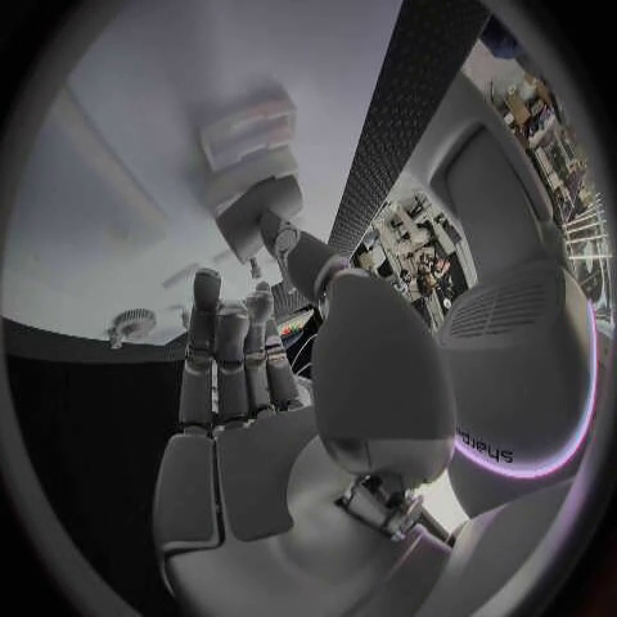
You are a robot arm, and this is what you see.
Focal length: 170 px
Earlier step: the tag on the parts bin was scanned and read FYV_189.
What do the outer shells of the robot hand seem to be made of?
They look like smooth, matte grey plastic.
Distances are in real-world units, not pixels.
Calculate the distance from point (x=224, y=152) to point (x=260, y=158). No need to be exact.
1 inch or so.
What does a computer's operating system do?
It manages the computer's hardware and lets other programs run on it.
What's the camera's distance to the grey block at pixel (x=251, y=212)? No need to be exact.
Roughly 4 inches.
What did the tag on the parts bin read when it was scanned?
It read FYV_189.
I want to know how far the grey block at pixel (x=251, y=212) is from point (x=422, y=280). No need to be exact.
Looks like 112 inches.
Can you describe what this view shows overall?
A grey robotic hand with jointed fingers reaches toward a pale surface, with a blocky grey object near its fingertips and a small ridged round piece lying off to one side. On the right is a rounded grey robot body edged with a glowing purple-pink line. Beyond it is a cluttered room full of assorted items.
